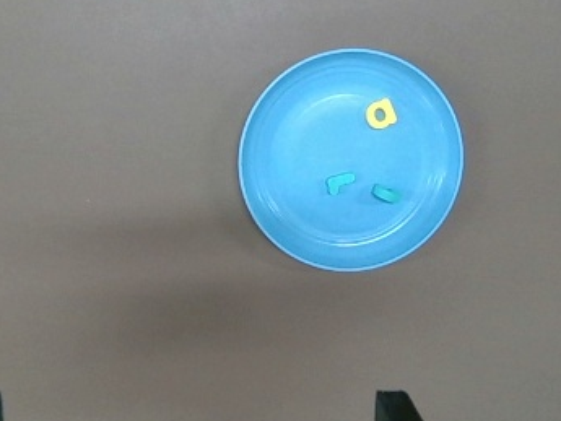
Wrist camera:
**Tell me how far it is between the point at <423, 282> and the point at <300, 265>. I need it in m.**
0.118

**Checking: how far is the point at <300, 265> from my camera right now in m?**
0.599

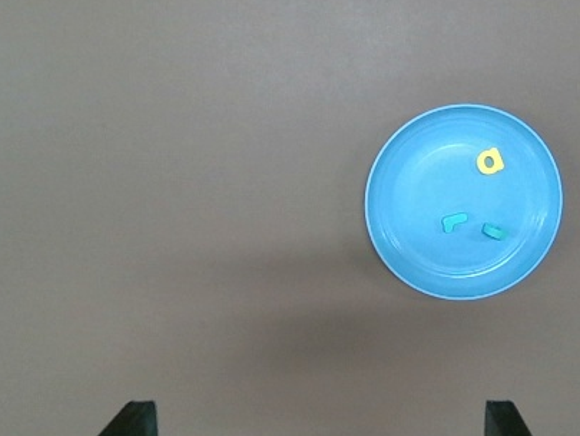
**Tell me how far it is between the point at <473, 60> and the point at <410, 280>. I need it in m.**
0.230

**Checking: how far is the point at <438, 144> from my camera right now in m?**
0.543

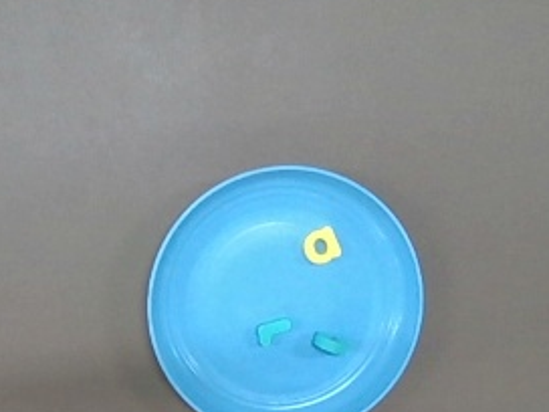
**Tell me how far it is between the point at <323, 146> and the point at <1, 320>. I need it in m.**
0.267

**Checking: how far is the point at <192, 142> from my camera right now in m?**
0.569

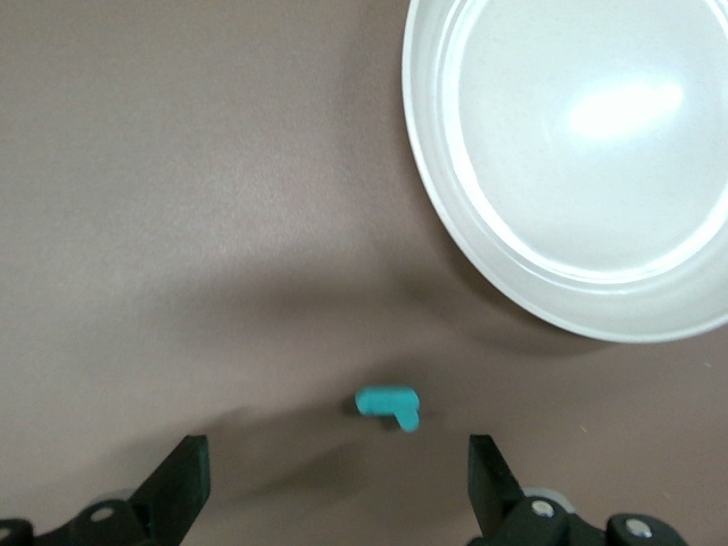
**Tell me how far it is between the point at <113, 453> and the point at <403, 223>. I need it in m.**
0.148

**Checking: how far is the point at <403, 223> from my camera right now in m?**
0.187

